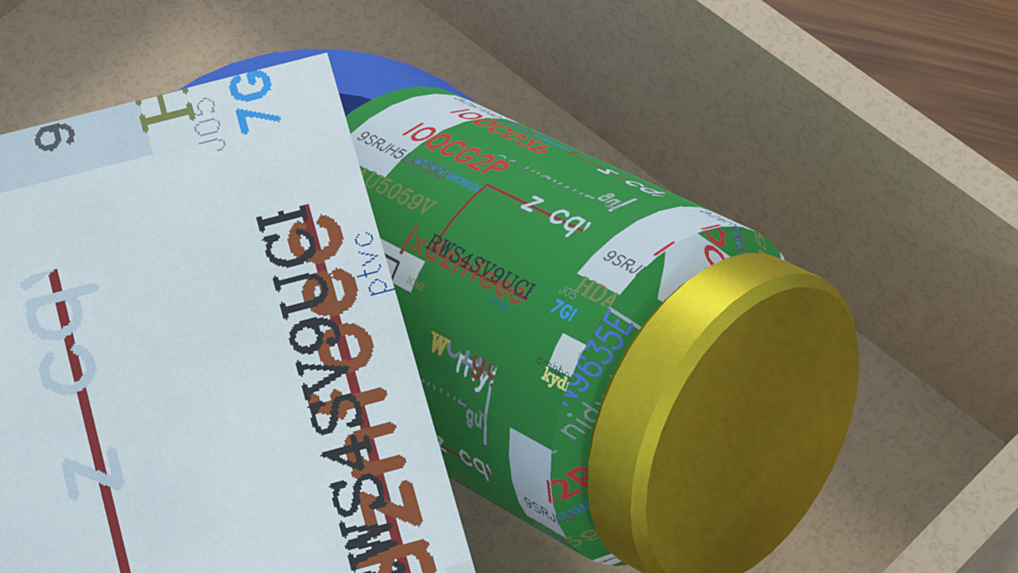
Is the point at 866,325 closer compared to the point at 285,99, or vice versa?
the point at 285,99

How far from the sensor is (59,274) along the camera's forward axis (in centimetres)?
50.5

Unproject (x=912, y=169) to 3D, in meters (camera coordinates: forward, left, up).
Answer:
(0.578, -0.088, 0.025)

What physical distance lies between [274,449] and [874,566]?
16.8 cm

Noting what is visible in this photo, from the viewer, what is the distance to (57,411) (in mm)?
496

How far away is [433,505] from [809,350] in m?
0.080

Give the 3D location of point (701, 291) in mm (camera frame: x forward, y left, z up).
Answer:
(493, -36, -1)

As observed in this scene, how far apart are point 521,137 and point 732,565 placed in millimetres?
97

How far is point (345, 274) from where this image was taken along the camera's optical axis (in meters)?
0.506

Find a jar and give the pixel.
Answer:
(604,341)

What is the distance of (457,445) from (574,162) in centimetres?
6.2

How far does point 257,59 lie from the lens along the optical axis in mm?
644

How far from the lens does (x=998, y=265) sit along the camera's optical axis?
57.8cm

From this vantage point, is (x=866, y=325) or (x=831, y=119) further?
(x=866, y=325)

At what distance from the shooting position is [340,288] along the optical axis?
19.89 inches

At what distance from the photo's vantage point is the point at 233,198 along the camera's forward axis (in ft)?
1.676

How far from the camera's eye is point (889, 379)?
628 millimetres

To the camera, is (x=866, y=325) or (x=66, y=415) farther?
(x=866, y=325)
